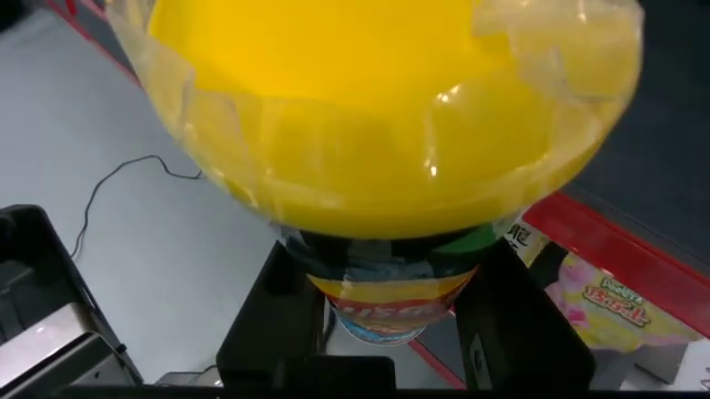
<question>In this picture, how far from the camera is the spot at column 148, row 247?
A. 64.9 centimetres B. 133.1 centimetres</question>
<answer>B.</answer>
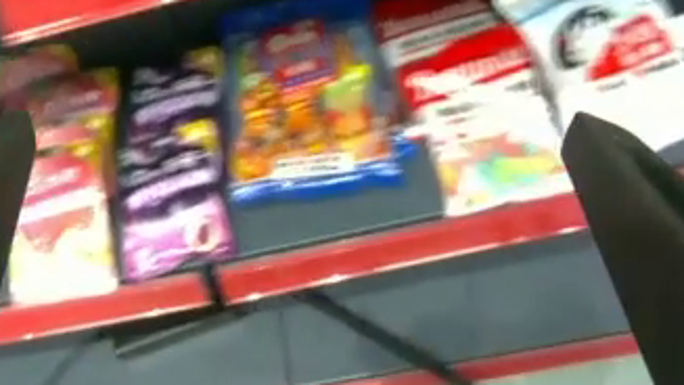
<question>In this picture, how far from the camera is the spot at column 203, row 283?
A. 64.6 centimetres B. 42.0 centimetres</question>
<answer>A.</answer>
